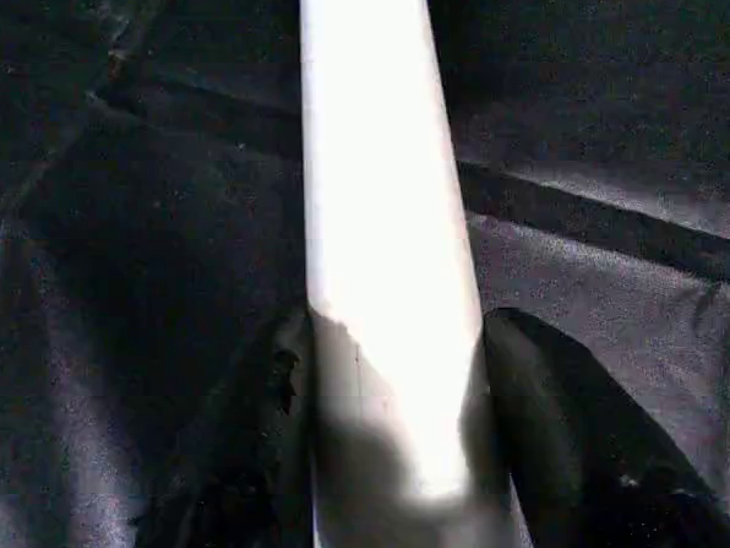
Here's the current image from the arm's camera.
Point to a tube. Write not visible for anything that's not in the picture. Answer: <387, 229>
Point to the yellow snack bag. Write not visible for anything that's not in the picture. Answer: not visible
